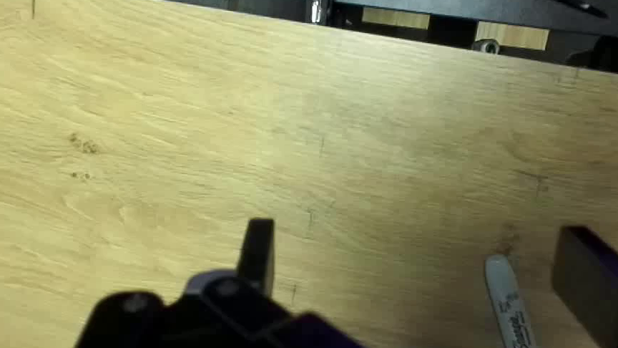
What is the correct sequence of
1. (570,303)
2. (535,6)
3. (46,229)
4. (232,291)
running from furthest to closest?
1. (46,229)
2. (535,6)
3. (570,303)
4. (232,291)

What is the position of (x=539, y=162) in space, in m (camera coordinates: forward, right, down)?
(0.349, 0.153, -0.007)

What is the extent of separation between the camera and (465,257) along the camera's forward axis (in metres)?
0.373

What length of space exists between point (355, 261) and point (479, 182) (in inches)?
4.14

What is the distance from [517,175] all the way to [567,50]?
134 mm

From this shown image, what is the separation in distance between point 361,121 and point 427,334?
0.167m

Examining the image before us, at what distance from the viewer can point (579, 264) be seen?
0.146m

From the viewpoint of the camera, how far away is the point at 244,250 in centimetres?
13.4

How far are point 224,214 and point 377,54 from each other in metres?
0.164

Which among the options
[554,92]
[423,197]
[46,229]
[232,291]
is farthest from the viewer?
[46,229]

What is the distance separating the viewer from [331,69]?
14.27 inches

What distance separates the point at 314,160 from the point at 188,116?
3.92 inches

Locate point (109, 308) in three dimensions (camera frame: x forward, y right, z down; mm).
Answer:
(105, -40, 27)

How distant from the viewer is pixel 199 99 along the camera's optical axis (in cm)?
38.5

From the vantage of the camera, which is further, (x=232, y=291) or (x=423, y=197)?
(x=423, y=197)

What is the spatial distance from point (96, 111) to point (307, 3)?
0.186m

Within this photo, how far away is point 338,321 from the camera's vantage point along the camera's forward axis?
403 mm

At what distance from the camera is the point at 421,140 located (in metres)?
0.361

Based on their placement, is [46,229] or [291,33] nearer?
[291,33]

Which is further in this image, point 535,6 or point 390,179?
point 535,6

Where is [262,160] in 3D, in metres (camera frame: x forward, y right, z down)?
(0.386, -0.034, -0.010)

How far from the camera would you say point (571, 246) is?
15.1 centimetres

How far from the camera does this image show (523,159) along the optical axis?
1.150ft
